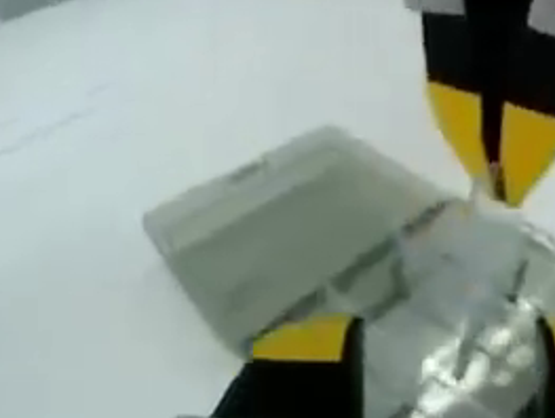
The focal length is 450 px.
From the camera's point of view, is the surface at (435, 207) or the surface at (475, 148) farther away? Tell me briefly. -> The surface at (435, 207).
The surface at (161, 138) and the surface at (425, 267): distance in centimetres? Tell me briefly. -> Approximately 28.6 cm.
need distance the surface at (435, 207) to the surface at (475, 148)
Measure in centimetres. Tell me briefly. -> Close to 14.0 cm.
